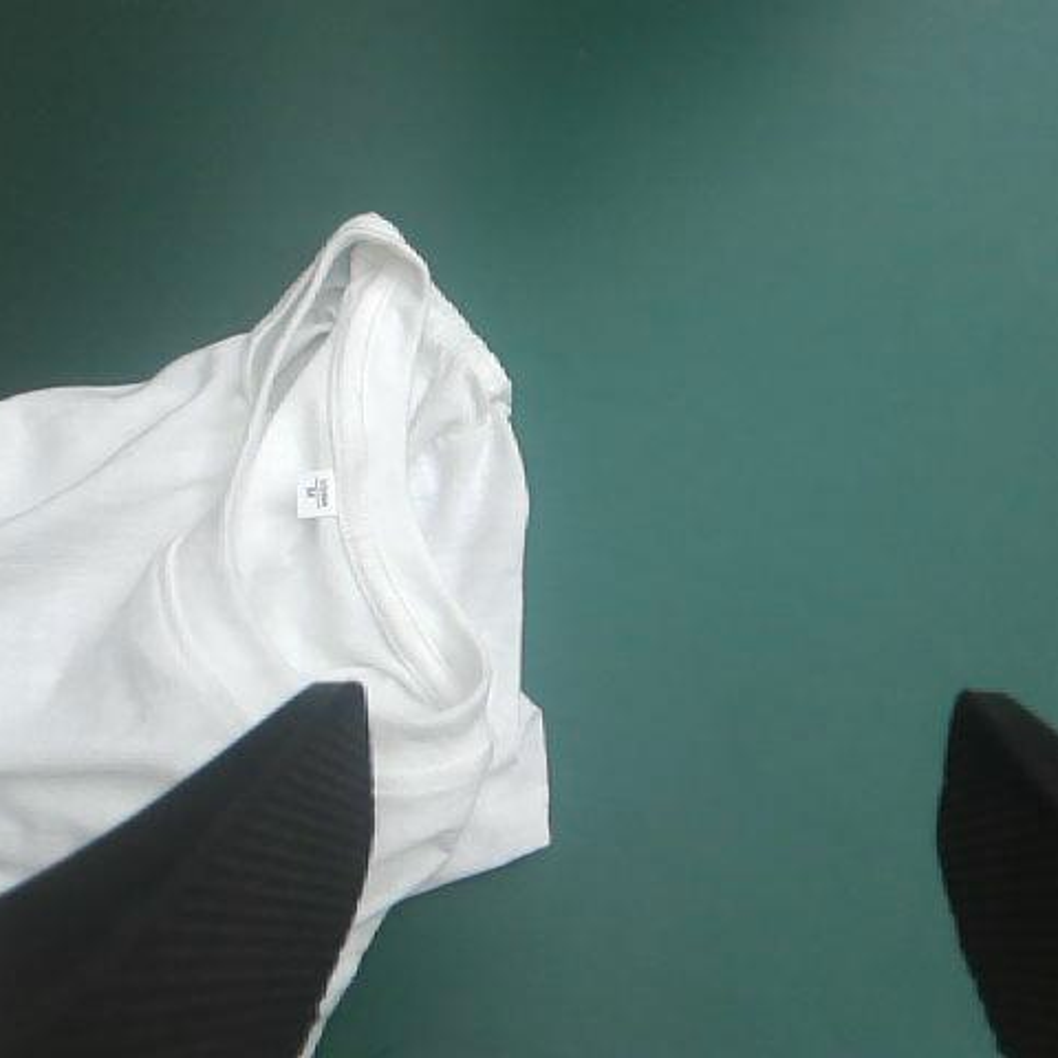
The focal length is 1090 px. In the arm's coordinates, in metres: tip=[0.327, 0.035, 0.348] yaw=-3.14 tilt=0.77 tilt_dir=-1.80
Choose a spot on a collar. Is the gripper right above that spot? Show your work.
Collar: at (389, 532)
Spot straight below the gripper: (463, 861)
Error right in the image: about -0.036 m
Error up in the image: about 0.105 m
Image right, in the arm's axes = (cos(yaw), sin(yaw)) = (cos(-3.14), sin(-3.14)) = (-1.000, -0.002)
Image up, in the arm's axes = (-sin(yaw), cos(yaw)) = (0.002, -1.000)
Move = error right * image right + error up * image up = -0.036 * (-1.000, -0.002) + 0.105 * (0.002, -1.000) = (0.036, -0.105) m
New position = tip + move = (0.327, 0.035) + (0.036, -0.105) = (0.363, -0.070) m
Length of the move = sqrt(0.036^2 + (-0.105)^2) = 0.111 m
Lined up (within 0.02 m)? 0.111 >= 0.02, so no
